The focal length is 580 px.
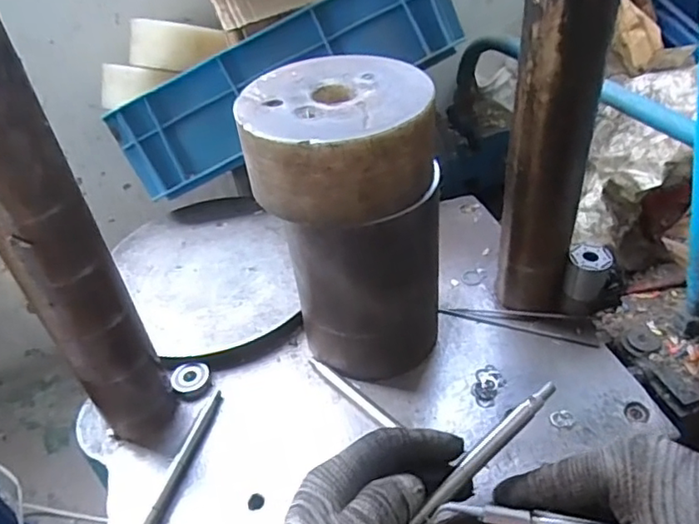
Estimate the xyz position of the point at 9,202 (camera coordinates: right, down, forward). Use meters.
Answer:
(-0.211, -0.037, 0.361)

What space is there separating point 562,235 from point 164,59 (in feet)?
1.847

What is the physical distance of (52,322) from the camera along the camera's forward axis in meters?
0.424

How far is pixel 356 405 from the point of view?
516mm

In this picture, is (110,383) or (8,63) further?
(110,383)

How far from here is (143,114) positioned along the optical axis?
682 mm

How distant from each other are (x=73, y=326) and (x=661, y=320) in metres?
0.616

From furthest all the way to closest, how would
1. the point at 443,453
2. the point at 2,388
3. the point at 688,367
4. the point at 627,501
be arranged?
the point at 2,388 → the point at 688,367 → the point at 443,453 → the point at 627,501

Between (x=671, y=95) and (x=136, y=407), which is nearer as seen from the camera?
(x=136, y=407)

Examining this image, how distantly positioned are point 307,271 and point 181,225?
305 millimetres

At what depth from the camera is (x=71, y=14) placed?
844mm

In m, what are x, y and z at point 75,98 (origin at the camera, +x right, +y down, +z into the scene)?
(-0.427, -0.255, 0.907)

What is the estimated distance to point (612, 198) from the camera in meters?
0.722

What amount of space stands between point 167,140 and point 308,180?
36.4 cm

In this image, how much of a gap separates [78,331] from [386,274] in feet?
0.770

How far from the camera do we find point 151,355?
50.6 centimetres

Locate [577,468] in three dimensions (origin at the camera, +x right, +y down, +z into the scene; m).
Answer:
(0.127, 0.115, 0.324)

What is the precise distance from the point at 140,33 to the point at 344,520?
2.333ft

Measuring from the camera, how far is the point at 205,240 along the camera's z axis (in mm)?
700

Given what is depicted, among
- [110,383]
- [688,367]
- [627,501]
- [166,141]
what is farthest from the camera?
[166,141]

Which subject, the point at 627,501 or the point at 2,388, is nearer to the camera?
the point at 627,501

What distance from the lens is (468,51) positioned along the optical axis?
87.7 centimetres

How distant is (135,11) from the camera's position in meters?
0.859
